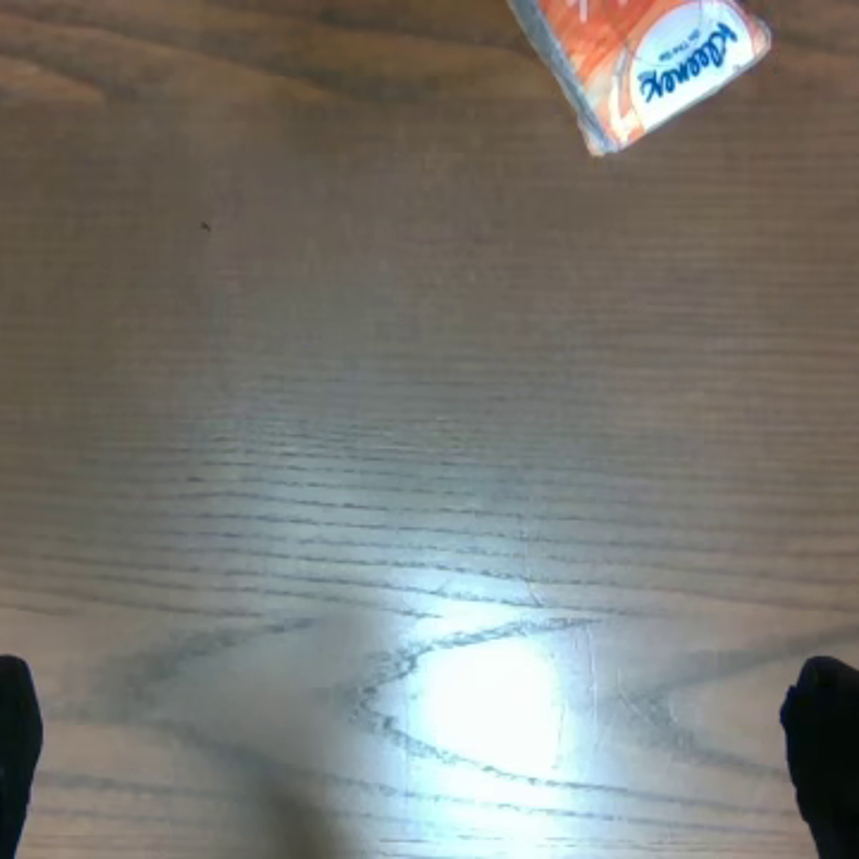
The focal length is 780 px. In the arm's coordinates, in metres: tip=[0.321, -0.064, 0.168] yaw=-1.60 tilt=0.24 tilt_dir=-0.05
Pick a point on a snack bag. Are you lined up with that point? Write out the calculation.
Snack bag: at (640, 56)
Going straight down, the gripper lands at: (398, 416)
Gap right in the picture: about 0.066 m
Gap up in the picture: about 0.110 m
Picture right, in the arm's axes = (cos(yaw), sin(yaw)) = (cos(-1.60), sin(-1.60)) = (-0.029, -1.000)
Picture up, in the arm's axes = (-sin(yaw), cos(yaw)) = (1.000, -0.029)
Move = gap right * picture right + gap up * picture up = 0.066 * (-0.029, -1.000) + 0.110 * (1.000, -0.029) = (0.108, -0.069) m
New position = tip + move = (0.321, -0.064) + (0.108, -0.069) = (0.429, -0.133) m
Length of the move = sqrt(0.108^2 + (-0.069)^2) = 0.128 m
Lined up (within 0.02 m)? 0.128 >= 0.02, so no
